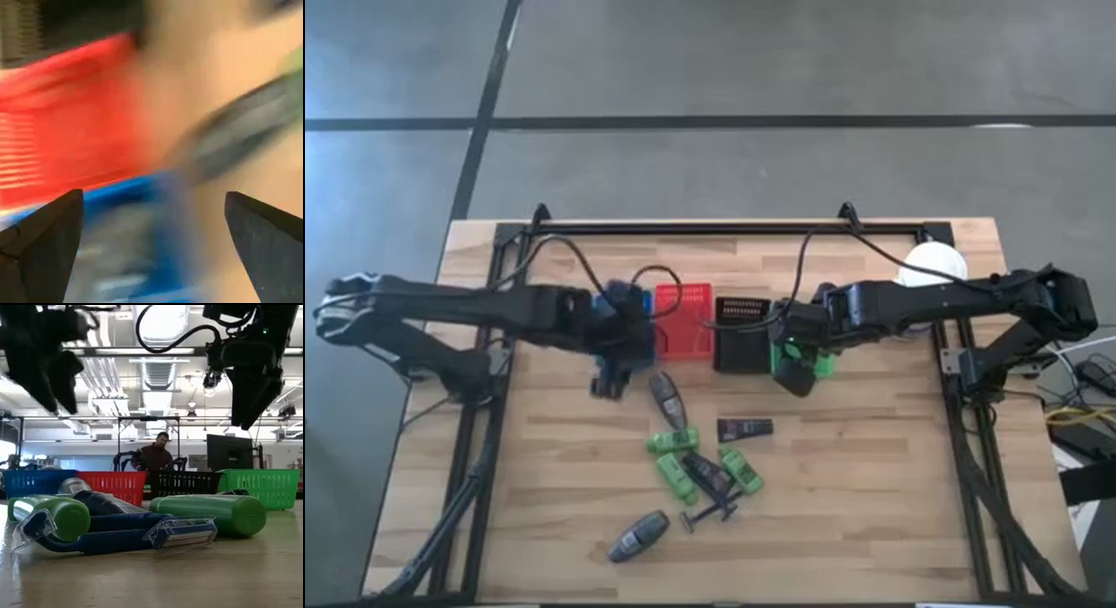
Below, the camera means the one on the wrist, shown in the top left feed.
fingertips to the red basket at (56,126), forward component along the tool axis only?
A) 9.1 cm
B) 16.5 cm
B
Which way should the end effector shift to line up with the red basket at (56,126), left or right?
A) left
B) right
A
